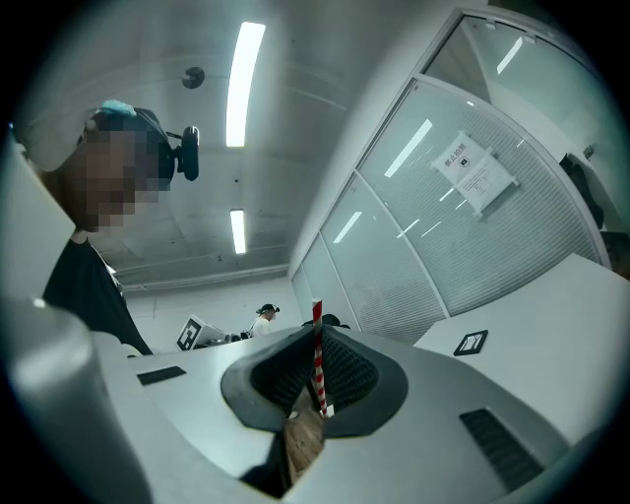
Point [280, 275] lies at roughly 4.09 m from the camera.
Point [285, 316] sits 3.49 m from the camera.
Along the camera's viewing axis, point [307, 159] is 2.42 m out.
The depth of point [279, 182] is 2.65 m.
